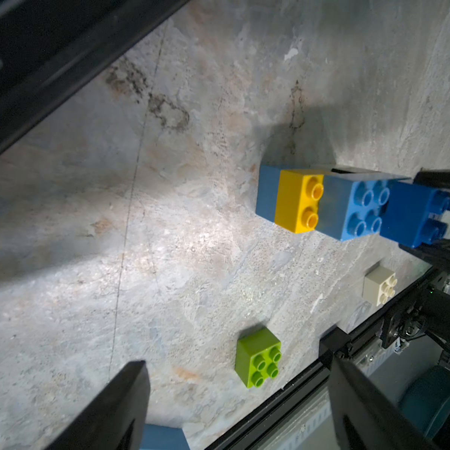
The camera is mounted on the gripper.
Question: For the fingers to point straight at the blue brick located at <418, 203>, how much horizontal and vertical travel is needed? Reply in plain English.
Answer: Along its own axes, the gripper should go toward the blue brick located at <418, 203> by 10.4 centimeters right and 3.5 centimeters up.

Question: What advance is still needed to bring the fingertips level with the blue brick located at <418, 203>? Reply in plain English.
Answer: Along where the gripper points, the separation between its tips and the blue brick located at <418, 203> is 7.2 centimeters.

